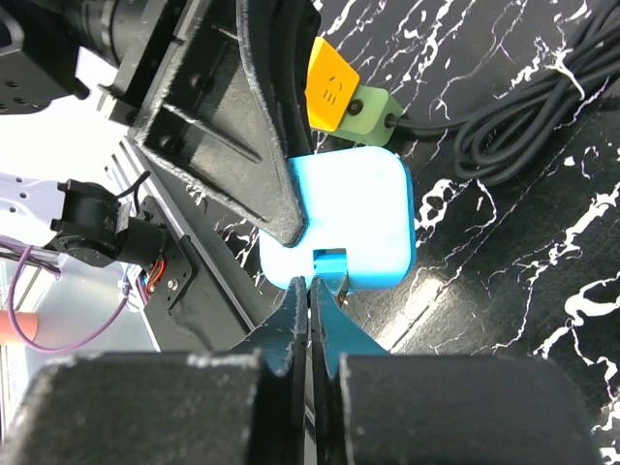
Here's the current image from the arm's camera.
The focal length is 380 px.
viewer distance to the surface at (330, 315) (millimetres) ... 103
deeper of the surface at (545, 311) and the surface at (383, 294) ... surface at (383, 294)
camera distance difference the surface at (179, 301) vs the surface at (182, 166) (millimetres) ... 319
far object the surface at (275, 35) vs the surface at (553, 274) ... surface at (553, 274)
straight-line distance the surface at (275, 35) to the surface at (330, 315) (millimetres) ... 142
est. distance the surface at (179, 301) to the surface at (545, 311) (millimetres) ... 404
